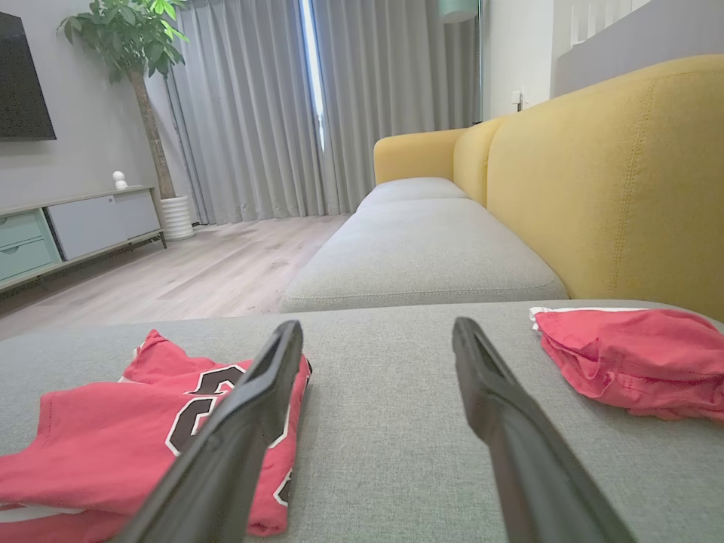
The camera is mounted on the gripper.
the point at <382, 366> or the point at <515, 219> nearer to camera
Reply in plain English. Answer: The point at <382, 366>, it seems.
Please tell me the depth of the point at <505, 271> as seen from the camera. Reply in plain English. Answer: Estimated at 67.8 centimetres.
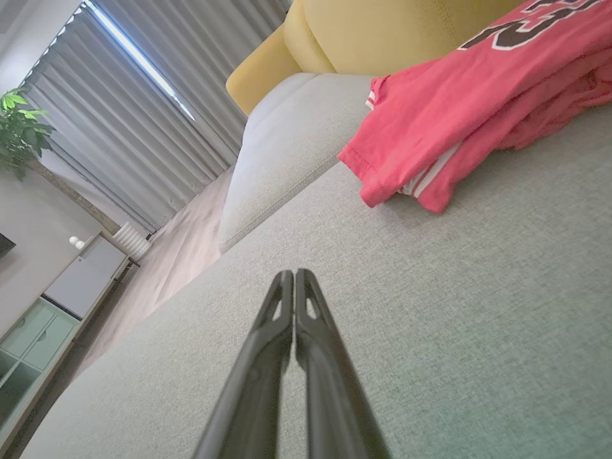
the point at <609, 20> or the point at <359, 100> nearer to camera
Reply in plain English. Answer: The point at <609, 20>, it seems.
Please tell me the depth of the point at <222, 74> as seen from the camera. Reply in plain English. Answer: Estimated at 334.8 centimetres.
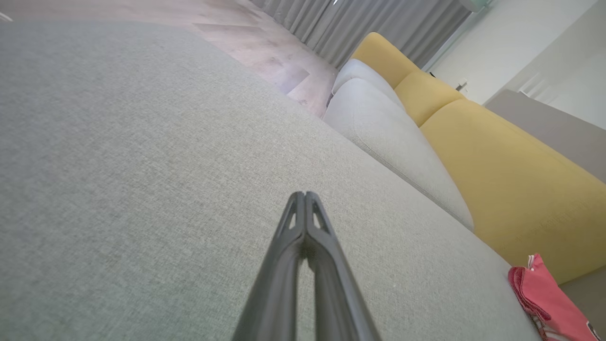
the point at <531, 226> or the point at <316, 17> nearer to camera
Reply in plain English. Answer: The point at <531, 226>, it seems.
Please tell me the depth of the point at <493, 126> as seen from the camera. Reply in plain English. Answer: Estimated at 102.6 centimetres.
